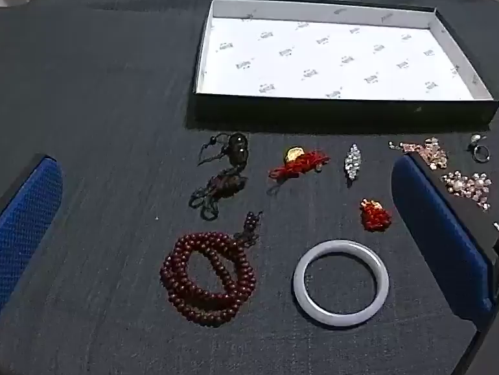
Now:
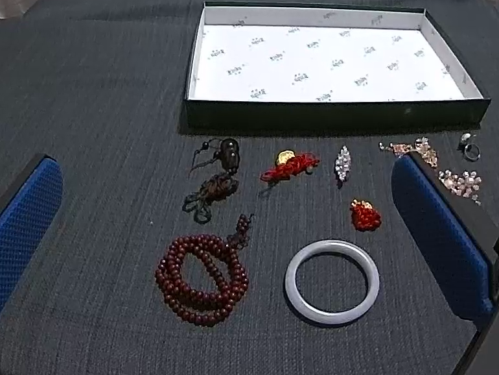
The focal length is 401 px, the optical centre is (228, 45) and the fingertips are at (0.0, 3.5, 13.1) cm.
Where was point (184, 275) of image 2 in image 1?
[190, 274]
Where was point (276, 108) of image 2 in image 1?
[285, 103]
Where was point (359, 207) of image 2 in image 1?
[369, 207]
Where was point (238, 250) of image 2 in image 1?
[245, 248]
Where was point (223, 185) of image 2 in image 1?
[231, 181]
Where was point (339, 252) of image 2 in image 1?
[348, 253]
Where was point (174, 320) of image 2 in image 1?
[179, 319]
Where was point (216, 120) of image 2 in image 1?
[225, 115]
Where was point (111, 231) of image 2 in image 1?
[116, 224]
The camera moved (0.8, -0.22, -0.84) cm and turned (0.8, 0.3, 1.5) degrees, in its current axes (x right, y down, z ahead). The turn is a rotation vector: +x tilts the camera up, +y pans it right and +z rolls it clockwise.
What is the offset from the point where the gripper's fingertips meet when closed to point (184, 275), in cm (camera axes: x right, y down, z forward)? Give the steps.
Match in image 1: (190, 274)
Lens distortion: too large to triangulate
Estimated depth ≈ 25.4 cm
Right of the camera ≈ -3.1 cm
Down from the camera ≈ 16.6 cm
Offset = (right, down, depth) - fingertips = (-3.1, 16.6, 25.4) - (0.0, 3.5, 13.1) = (-3.1, 13.1, 12.3) cm
Between the fingers? no
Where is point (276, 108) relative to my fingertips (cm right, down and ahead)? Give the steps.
Match in image 1: (285, 103)
Lens distortion: small
Without the rotation = (285, 103) rotated by (-0.8, -0.3, -1.5) degrees = (285, 107)
Disparity in x = 285 - 276 = 9 px, too small to triangulate
Estimated depth ≈ 36.8 cm
Right of the camera = (x - centre x) × depth / focal length = (276 - 228) × 36.8 / 401 = 4.4 cm
Down from the camera = (y - centre y) × depth / focal length = (108 - 45) × 36.8 / 401 = 5.8 cm
Offset = (right, down, depth) - fingertips = (4.4, 5.8, 36.8) - (0.0, 3.5, 13.1) = (4.4, 2.3, 23.7) cm
Between the fingers? no
